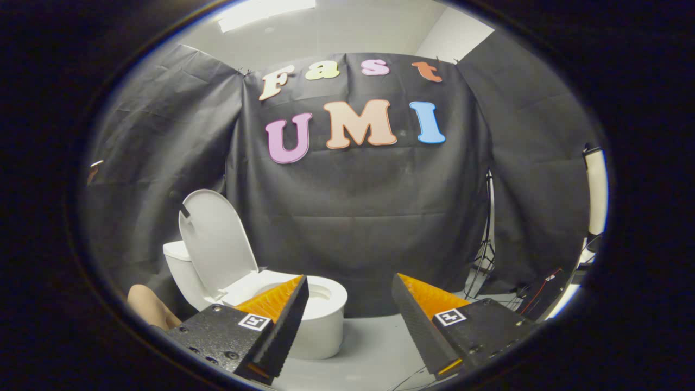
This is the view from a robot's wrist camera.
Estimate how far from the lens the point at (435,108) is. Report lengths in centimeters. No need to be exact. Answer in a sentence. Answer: The point at (435,108) has a depth from the camera of 80 cm.
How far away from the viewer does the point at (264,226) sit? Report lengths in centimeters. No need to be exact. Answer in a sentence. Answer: The point at (264,226) appears at a camera distance of 87 cm.
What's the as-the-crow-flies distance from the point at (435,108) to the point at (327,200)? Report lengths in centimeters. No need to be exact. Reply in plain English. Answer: Straight-line distance, the point at (435,108) to the point at (327,200): 86 cm.
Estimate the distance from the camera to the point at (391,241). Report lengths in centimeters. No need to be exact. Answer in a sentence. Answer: The photo places the point at (391,241) at a depth of 81 cm.
